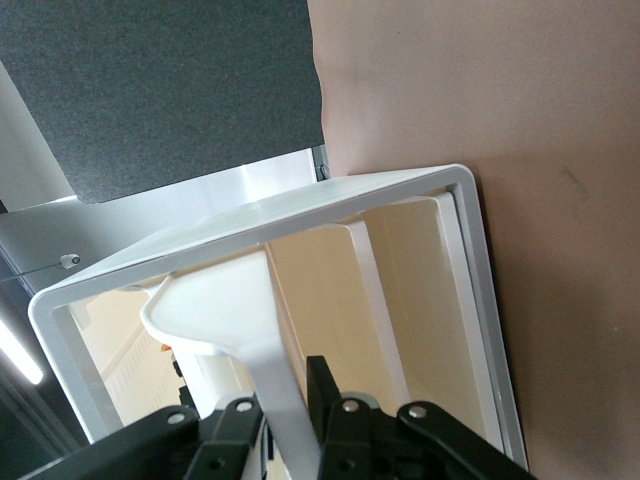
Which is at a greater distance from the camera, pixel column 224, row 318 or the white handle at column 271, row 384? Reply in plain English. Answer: Between pixel column 224, row 318 and the white handle at column 271, row 384, the greater distance from the camera belongs to pixel column 224, row 318.
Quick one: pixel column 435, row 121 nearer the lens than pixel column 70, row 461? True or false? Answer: False
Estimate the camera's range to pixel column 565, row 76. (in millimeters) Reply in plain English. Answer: Pixel column 565, row 76 appears at a camera distance of 179mm.
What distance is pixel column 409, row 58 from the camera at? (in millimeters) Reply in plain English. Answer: Pixel column 409, row 58 lies at roughly 315mm from the camera.
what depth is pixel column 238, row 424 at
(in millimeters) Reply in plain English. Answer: The estimated depth of pixel column 238, row 424 from the camera is 109mm.
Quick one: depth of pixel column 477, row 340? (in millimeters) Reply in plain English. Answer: Pixel column 477, row 340 appears at a camera distance of 295mm.
